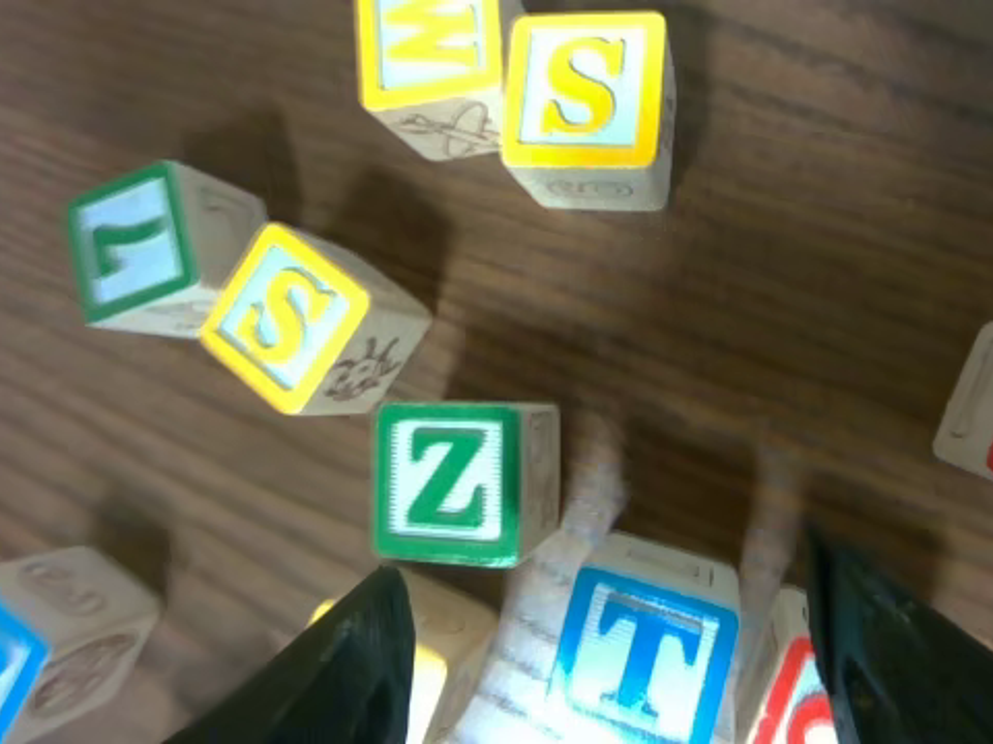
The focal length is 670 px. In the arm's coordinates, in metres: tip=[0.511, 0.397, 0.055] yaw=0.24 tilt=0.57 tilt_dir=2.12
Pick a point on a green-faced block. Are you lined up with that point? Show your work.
Green-faced block: pixel (466, 455)
Spot straight below the gripper: (618, 580)
Offset right in the image ≈ -0.029 m
Offset up in the image ≈ 0.021 m
Image right, in the arm's axes = (cos(yaw), sin(yaw)) = (cos(0.24), sin(0.24)) = (0.971, 0.238)
Image up, in the arm's axes = (-sin(yaw), cos(yaw)) = (-0.238, 0.971)
Move = offset right · image right + offset up · image up = -0.029 · (0.971, 0.238) + 0.021 · (-0.238, 0.971) = (-0.033, 0.013) m
Target = tip + move = (0.511, 0.397) + (-0.033, 0.013) = (0.478, 0.410) m
Length of the move = √((-0.033)² + 0.013²) = 0.035 m
Lined up (within 0.02 m)? 0.035 ≥ 0.02, so no
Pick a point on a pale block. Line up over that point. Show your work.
Pale block: pixel (164, 226)
Spot straight below the gripper: (618, 580)
Offset right in the image ≈ -0.097 m
Offset up in the image ≈ 0.069 m
Image right, in the arm's axes = (cos(yaw), sin(yaw)) = (cos(0.24), sin(0.24)) = (0.971, 0.238)
Image up, in the arm's axes = (-sin(yaw), cos(yaw)) = (-0.238, 0.971)
Move = offset right · image right + offset up · image up = -0.097 · (0.971, 0.238) + 0.069 · (-0.238, 0.971) = (-0.111, 0.044) m
Target = tip + move = (0.511, 0.397) + (-0.111, 0.044) = (0.400, 0.441) m
Length of the move = √((-0.111)² + 0.044²) = 0.119 m
Lined up to begin with (within 0.02 m)? 0.119 ≥ 0.02, so no
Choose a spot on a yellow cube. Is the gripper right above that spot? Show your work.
Yellow cube: pixel (315, 327)
Spot straight below the gripper: (618, 580)
Offset right in the image ≈ -0.062 m
Offset up in the image ≈ 0.047 m
Image right, in the arm's axes = (cos(yaw), sin(yaw)) = (cos(0.24), sin(0.24)) = (0.971, 0.238)
Image up, in the arm's axes = (-sin(yaw), cos(yaw)) = (-0.238, 0.971)
Move = offset right · image right + offset up · image up = -0.062 · (0.971, 0.238) + 0.047 · (-0.238, 0.971) = (-0.071, 0.031) m
Target = tip + move = (0.511, 0.397) + (-0.071, 0.031) = (0.440, 0.428) m
Length of the move = √((-0.071)² + 0.031²) = 0.077 m
Lined up (within 0.02 m)? 0.077 ≥ 0.02, so no
